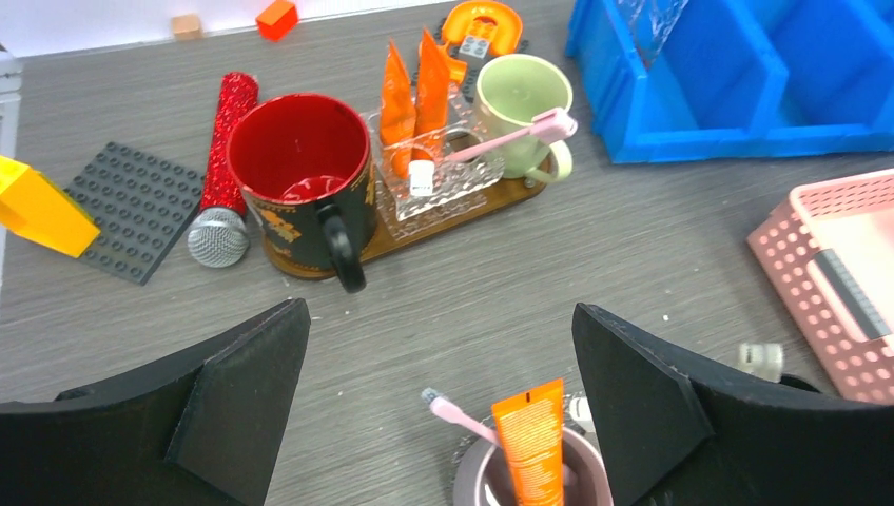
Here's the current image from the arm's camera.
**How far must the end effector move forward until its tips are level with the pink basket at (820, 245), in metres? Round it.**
Looks like 0.18 metres.

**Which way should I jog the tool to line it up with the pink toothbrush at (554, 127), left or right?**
Right, that's it.

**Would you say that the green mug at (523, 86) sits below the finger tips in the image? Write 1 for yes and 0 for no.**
0.

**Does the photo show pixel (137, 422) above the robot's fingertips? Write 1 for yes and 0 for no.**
0.

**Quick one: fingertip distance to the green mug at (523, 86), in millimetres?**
361 millimetres away.

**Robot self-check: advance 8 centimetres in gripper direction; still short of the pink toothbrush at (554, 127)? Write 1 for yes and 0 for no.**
1

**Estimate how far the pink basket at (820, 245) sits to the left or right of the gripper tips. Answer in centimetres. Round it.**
Looks like 33 centimetres right.

